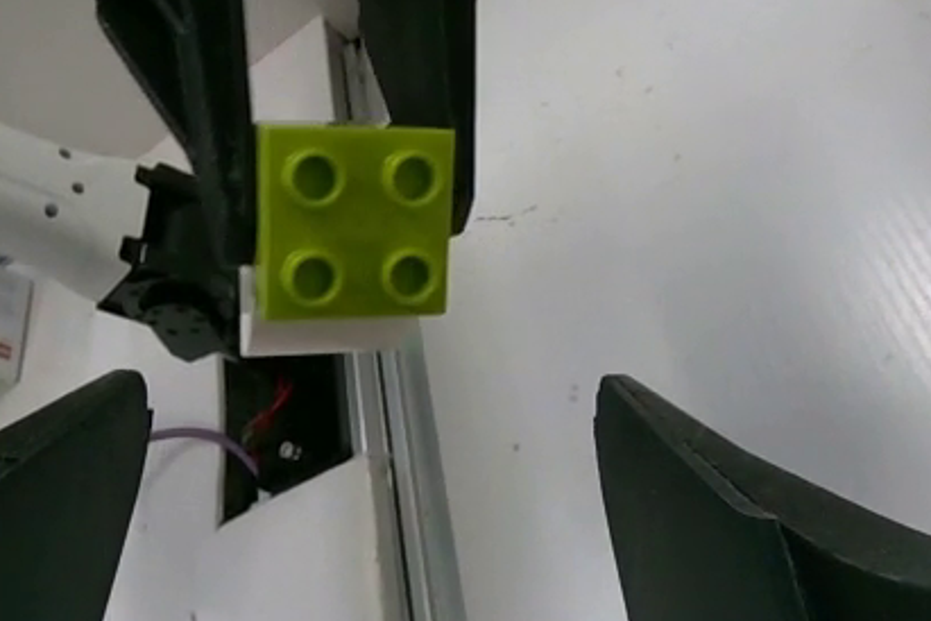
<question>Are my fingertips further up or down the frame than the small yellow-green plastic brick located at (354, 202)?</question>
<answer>down</answer>
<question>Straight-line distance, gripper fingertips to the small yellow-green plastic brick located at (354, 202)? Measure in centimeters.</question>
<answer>roughly 3.2 cm</answer>
